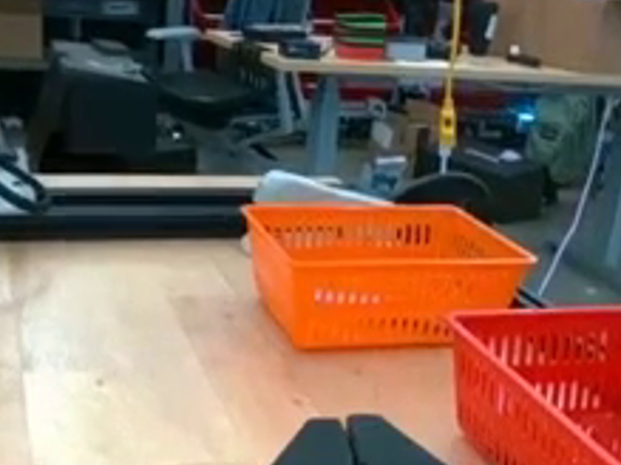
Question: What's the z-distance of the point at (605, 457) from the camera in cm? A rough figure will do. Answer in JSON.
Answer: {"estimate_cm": 32}

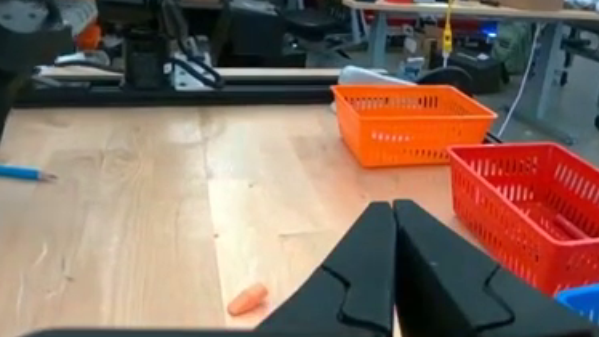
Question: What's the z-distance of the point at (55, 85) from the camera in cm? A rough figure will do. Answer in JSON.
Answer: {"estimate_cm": 62}

